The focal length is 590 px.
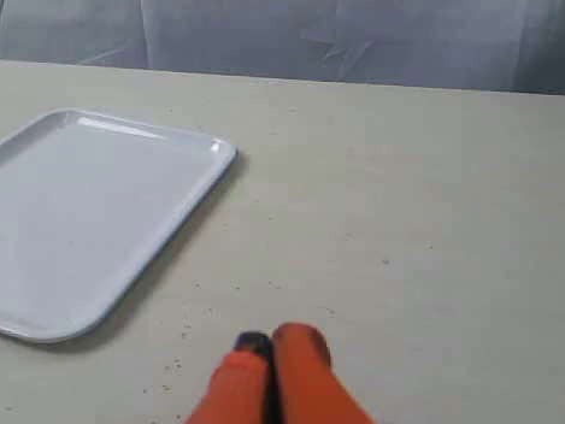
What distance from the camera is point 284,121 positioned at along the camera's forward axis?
23.24 inches

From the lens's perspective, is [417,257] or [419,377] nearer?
[419,377]

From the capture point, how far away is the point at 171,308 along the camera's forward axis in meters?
0.373

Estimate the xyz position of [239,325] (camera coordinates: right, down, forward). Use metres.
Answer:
(-0.027, 0.070, 0.364)

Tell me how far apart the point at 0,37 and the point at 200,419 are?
84.4 cm

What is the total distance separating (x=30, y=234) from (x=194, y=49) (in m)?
0.427

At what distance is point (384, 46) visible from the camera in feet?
2.472

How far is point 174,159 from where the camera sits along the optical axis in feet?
1.691

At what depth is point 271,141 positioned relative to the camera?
555 millimetres

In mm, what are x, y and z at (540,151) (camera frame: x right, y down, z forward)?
(236, -56, 554)

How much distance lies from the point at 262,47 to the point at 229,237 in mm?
408

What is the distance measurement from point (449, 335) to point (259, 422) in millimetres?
302

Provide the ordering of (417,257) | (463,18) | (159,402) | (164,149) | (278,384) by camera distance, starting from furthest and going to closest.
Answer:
1. (463,18)
2. (164,149)
3. (417,257)
4. (159,402)
5. (278,384)

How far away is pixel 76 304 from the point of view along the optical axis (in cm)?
37.1

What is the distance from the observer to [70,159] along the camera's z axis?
1.670ft

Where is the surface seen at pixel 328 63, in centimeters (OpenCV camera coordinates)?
(5.9, -19.3, 77.3)

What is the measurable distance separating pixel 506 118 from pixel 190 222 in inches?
13.82

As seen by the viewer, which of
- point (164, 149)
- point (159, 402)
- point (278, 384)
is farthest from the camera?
point (164, 149)

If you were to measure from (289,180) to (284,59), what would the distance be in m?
0.325

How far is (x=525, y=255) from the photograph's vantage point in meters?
0.429

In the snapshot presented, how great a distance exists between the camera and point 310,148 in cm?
54.5

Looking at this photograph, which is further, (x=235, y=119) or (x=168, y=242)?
(x=235, y=119)

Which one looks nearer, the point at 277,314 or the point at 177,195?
the point at 277,314
